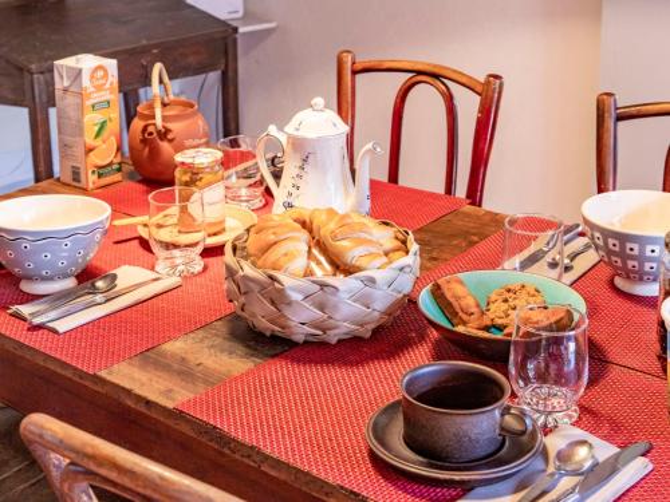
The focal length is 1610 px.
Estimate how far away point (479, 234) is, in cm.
223.9
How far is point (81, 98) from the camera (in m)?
2.340
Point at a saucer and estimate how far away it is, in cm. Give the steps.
Pixel: (445, 470)
Edge pixels: (367, 441), (529, 462)
Size in pixels = sqrt((529 - 367)**2 + (462 - 441)**2) = 163 px
Actual size ~ 16.5 cm
Distance from the camera = focal length * actual size / size in pixels = 1610 * 16.5 / 163 = 163.0 cm
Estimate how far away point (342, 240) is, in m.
1.889
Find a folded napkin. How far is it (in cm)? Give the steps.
Pixel: (110, 305)
Edge pixels: (12, 313), (178, 277)
Size in pixels = sqrt((178 - 12)**2 + (313 - 277)**2) = 170 px
Actual size ~ 21.1 cm
Distance from the camera = focal length * actual size / size in pixels = 1610 * 21.1 / 170 = 199.8 cm
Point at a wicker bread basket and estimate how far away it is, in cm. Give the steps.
Pixel: (319, 297)
Edge pixels: (228, 299), (409, 292)
Size in pixels = sqrt((409 - 228)**2 + (299 - 292)**2) = 181 px
Actual size ~ 20.7 cm
Distance from the camera = focal length * actual size / size in pixels = 1610 * 20.7 / 181 = 184.1 cm
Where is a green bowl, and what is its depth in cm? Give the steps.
Pixel: (481, 293)
Edge pixels: (432, 323), (574, 289)
Size in pixels = sqrt((574 - 432)**2 + (323 - 289)**2) = 146 px
Actual size ~ 17.3 cm
Distance from the camera = focal length * actual size / size in pixels = 1610 * 17.3 / 146 = 190.8 cm
